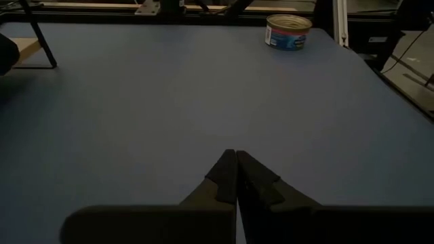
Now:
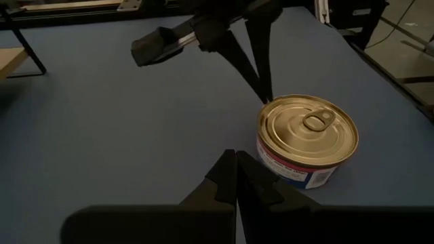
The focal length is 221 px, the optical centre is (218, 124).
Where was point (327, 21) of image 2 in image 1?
[346, 44]
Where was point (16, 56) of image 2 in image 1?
[29, 45]
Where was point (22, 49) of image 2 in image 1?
[36, 39]
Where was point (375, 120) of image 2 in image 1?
[406, 148]
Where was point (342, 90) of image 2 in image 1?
[367, 113]
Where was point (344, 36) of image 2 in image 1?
[365, 60]
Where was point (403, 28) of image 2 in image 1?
[405, 62]
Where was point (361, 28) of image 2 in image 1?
[375, 55]
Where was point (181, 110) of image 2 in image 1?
[198, 119]
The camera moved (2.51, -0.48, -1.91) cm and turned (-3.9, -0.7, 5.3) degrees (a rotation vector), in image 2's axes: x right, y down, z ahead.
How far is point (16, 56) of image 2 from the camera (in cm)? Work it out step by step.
Match in image 1: (29, 45)
Lens distortion: small
With the camera's turn undone = (29, 45) rotated by (3.9, 0.7, -5.3) degrees = (22, 47)
Parallax in y = 47 - 56 = -9 px, too small to triangulate
Estimated depth ≈ 31.0 cm
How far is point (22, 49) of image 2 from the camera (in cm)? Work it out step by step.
Match in image 1: (36, 39)
Lens distortion: small
With the camera's turn undone = (36, 39) rotated by (3.9, 0.7, -5.3) degrees = (28, 40)
Parallax in y = 40 - 49 = -9 px, too small to triangulate
Estimated depth ≈ 32.2 cm
